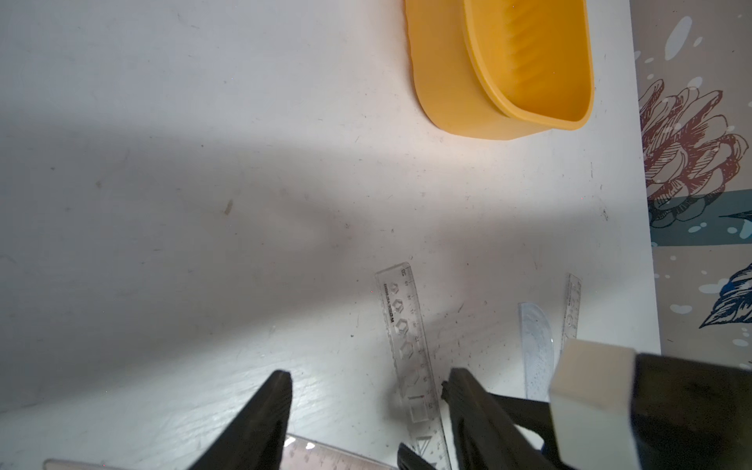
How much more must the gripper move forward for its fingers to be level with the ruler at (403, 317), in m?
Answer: 0.083 metres.
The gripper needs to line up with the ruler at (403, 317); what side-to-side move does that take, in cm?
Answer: 2.3 centimetres to the right.
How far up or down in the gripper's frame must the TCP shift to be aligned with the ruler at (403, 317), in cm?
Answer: 5.3 centimetres down.
